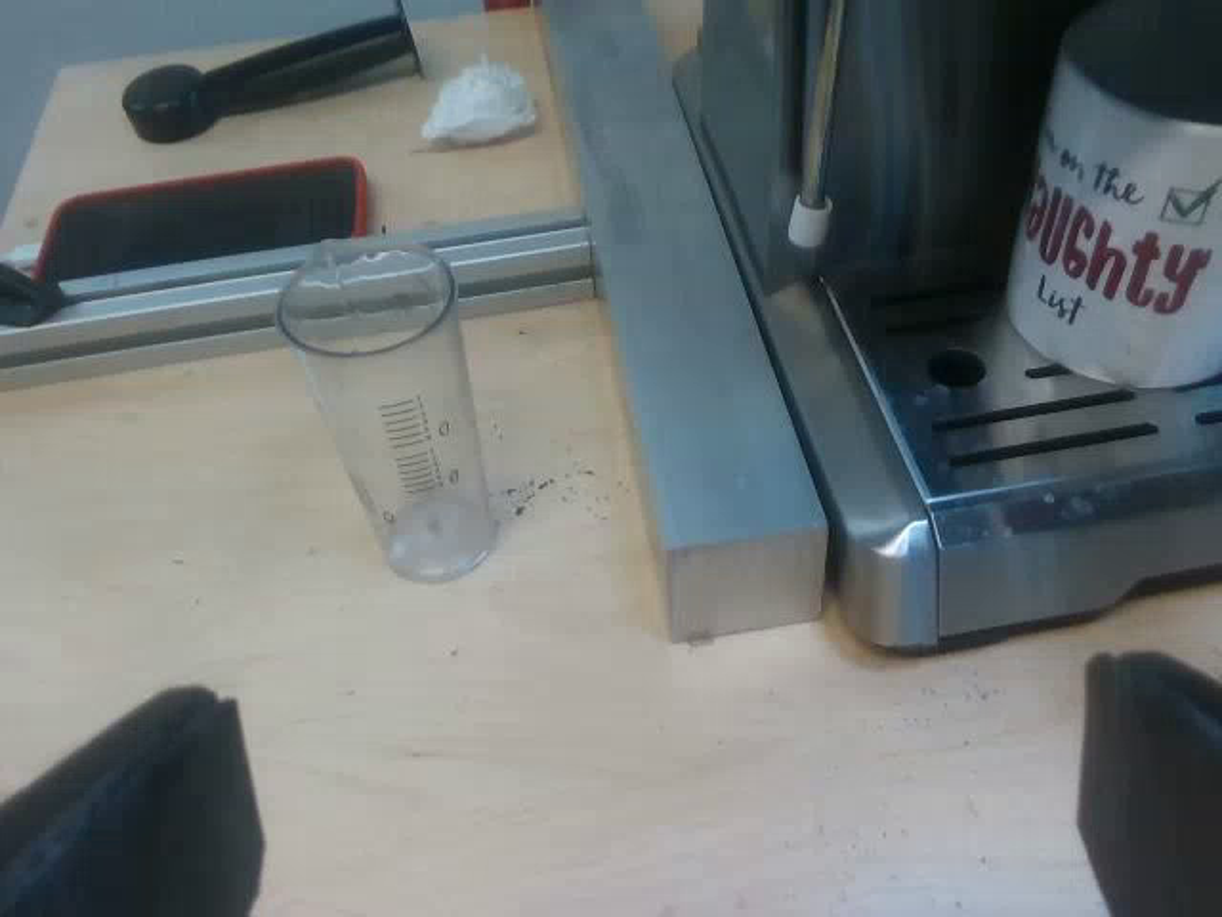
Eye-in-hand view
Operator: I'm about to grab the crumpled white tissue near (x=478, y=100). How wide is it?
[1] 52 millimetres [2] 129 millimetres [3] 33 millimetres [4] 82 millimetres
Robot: 1
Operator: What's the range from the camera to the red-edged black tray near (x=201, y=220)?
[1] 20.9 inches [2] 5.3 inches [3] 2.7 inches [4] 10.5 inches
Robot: 1
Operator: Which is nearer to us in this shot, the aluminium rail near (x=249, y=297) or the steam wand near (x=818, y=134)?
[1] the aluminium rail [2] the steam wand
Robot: 2
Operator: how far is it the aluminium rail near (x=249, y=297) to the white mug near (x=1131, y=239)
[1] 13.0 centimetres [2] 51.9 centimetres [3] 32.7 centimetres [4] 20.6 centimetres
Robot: 3
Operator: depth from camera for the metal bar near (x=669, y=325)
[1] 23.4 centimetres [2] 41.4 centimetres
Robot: 2
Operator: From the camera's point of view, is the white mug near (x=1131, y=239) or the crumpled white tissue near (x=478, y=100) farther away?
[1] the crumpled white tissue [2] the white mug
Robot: 1
